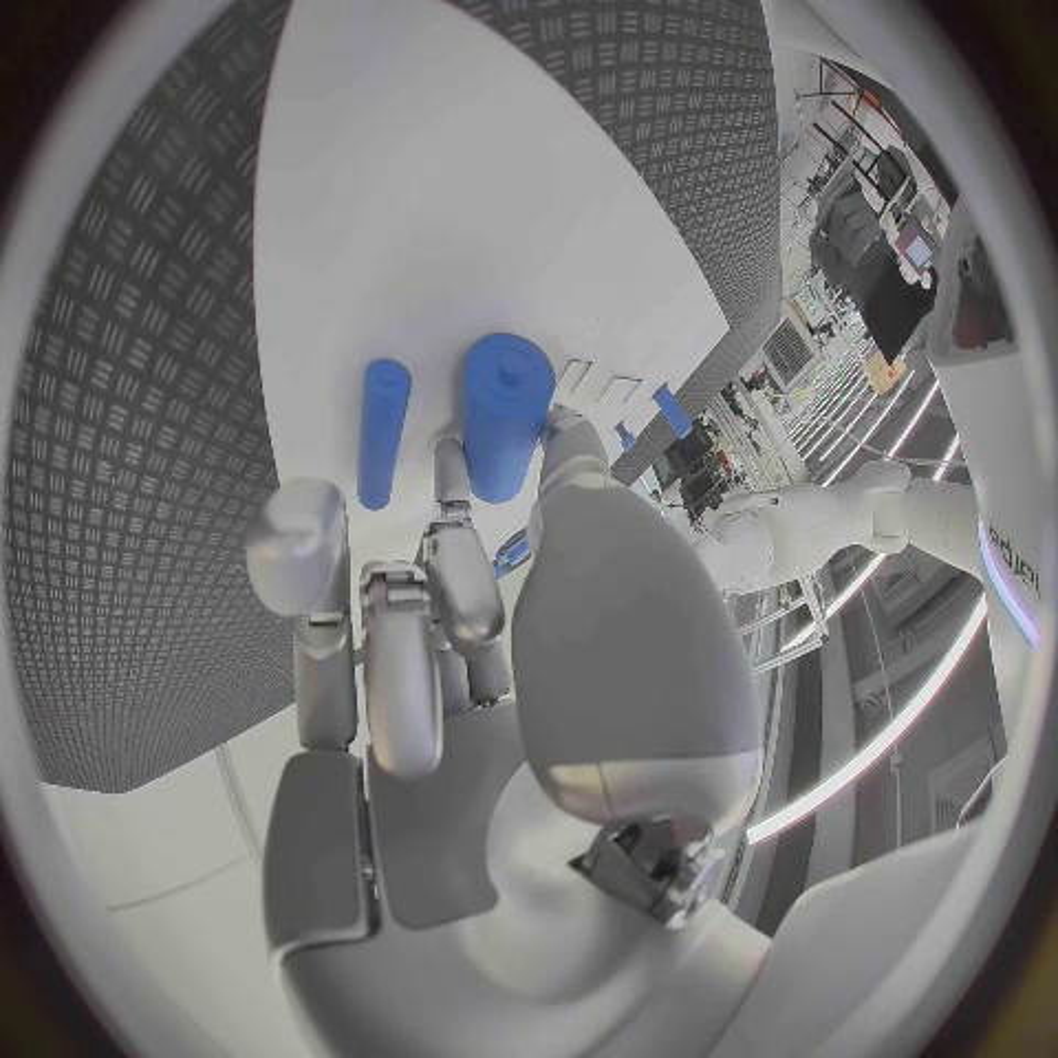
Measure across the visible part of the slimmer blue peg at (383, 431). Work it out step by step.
Physical size ≈ 4.9 cm
Edges: (377, 510), (389, 361)
Size in pixels = √((389 - 377)² + (510 - 361)²) = 149 px
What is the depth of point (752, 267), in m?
0.17
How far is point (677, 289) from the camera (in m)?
0.14
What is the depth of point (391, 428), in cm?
8.5
